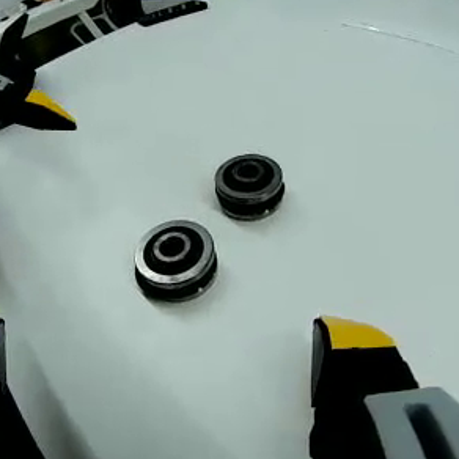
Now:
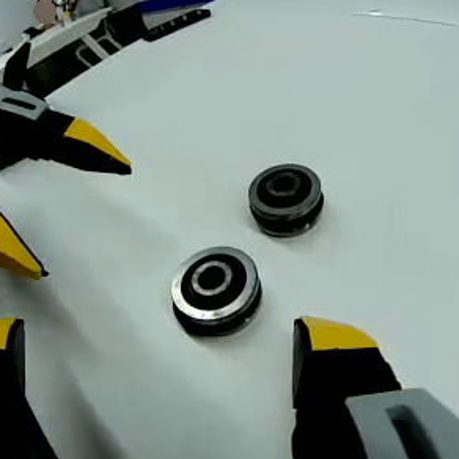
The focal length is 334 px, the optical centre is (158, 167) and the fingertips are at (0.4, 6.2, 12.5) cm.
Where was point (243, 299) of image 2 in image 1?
[199, 268]
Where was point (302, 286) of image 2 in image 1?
[259, 265]
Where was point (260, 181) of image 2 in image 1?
[226, 167]
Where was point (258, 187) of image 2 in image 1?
[224, 172]
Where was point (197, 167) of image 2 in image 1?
[170, 148]
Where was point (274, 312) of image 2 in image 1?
[229, 285]
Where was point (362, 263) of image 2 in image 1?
[314, 250]
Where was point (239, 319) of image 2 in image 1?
[194, 287]
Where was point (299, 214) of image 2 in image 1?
[259, 199]
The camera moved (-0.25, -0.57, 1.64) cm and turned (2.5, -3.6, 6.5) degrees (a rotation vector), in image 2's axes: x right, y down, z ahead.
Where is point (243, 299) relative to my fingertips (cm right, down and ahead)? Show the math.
Match in image 1: (199, 268)
Lens distortion: too large to triangulate
Estimated depth ≈ 13.3 cm
Right of the camera ≈ 3.7 cm
Down from the camera ≈ 5.7 cm
From the fingertips = (right, down, depth) - fingertips = (3.7, 5.7, 13.3) - (0.4, 6.2, 12.5) = (3.3, -0.5, 0.8) cm
If I closed now, would that point be between the fingertips? maybe
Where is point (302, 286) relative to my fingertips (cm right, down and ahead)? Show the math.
Match in image 1: (259, 265)
Lens distortion: too large to triangulate
Estimated depth ≈ 14.5 cm
Right of the camera ≈ 7.0 cm
Down from the camera ≈ 5.8 cm
From the fingertips = (right, down, depth) - fingertips = (7.0, 5.8, 14.5) - (0.4, 6.2, 12.5) = (6.6, -0.4, 2.0) cm
If I closed now, would that point be between the fingertips? no
